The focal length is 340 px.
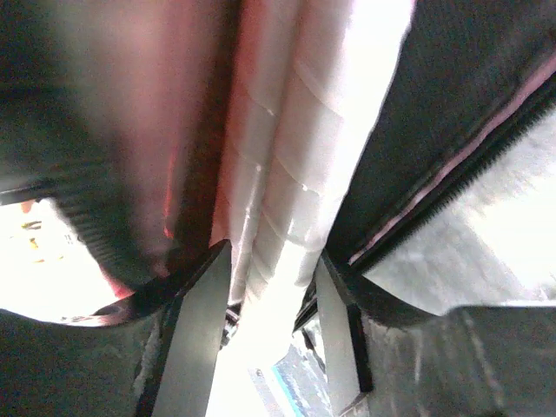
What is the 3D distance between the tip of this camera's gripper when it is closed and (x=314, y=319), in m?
0.06

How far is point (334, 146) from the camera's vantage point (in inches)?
3.87

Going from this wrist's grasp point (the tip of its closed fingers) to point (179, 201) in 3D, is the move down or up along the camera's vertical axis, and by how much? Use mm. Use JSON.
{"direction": "up", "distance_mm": 21}

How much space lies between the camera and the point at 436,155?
0.331ft

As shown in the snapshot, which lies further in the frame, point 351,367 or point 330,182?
point 330,182

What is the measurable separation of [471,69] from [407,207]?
1.79 inches

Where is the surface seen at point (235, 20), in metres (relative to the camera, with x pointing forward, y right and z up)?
(0.109, -0.016, 0.060)

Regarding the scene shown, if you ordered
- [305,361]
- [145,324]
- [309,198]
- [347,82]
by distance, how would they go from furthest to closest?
[305,361]
[309,198]
[347,82]
[145,324]

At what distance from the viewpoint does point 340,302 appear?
0.09m

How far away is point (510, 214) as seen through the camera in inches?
3.49

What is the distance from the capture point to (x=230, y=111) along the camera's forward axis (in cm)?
12.2

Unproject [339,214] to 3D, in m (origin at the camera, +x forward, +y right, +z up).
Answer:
(0.142, 0.023, -0.003)

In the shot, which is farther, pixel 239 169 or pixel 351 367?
pixel 239 169

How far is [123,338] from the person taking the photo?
2.16 inches

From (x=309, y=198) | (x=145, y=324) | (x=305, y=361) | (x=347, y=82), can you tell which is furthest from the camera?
(x=305, y=361)

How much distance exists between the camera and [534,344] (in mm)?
31

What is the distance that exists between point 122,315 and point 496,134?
0.323ft

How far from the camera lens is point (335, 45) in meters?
0.08

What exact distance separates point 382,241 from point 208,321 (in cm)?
6.8

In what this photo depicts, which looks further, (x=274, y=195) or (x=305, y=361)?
(x=305, y=361)

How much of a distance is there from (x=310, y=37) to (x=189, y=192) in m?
0.10

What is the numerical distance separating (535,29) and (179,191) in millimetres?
135

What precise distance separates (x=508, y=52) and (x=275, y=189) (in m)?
0.07

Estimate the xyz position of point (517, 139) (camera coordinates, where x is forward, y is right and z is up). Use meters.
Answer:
(0.083, 0.057, 0.017)

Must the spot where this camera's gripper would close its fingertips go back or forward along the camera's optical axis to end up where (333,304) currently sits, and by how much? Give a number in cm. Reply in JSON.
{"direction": "back", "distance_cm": 4.9}

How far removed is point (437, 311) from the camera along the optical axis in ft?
0.38

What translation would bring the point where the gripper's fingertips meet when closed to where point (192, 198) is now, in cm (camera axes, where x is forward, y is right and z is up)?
(1.0, -3.8, 2.2)
